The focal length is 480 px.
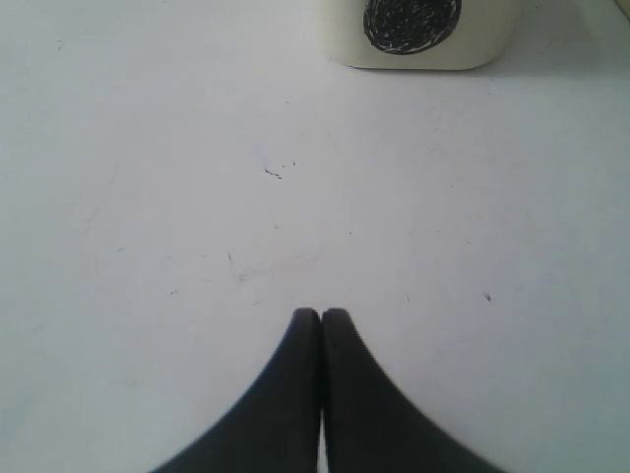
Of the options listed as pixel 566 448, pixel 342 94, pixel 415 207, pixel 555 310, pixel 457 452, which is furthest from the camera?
pixel 342 94

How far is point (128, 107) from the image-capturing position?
330 millimetres

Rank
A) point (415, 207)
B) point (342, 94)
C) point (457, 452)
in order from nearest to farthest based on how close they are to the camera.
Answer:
1. point (457, 452)
2. point (415, 207)
3. point (342, 94)

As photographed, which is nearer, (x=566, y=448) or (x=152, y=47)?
(x=566, y=448)

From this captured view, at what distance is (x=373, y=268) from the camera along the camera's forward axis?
0.24 m

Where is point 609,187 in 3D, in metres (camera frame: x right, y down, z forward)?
(0.171, -0.016, 0.283)

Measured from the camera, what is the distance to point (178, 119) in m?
0.32

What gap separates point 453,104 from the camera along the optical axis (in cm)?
33.4

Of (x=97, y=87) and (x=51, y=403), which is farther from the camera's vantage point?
(x=97, y=87)

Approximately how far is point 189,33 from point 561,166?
11.45 inches

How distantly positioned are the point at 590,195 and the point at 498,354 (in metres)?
0.12

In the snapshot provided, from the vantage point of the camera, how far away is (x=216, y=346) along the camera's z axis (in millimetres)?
214

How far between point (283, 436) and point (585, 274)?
223mm

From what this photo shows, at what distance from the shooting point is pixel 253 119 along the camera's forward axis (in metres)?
0.32

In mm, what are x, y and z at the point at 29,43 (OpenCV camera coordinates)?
(-220, -132, 379)

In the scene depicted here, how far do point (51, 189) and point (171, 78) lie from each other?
4.75 inches

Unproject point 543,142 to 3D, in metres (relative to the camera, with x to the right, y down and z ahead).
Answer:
(0.146, -0.046, 0.310)

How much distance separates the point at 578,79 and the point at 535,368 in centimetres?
24.0

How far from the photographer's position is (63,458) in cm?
18.3

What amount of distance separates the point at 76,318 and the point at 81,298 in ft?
0.04

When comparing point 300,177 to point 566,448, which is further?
point 300,177

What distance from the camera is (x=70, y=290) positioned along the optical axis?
234mm

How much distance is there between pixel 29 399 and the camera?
0.20 metres
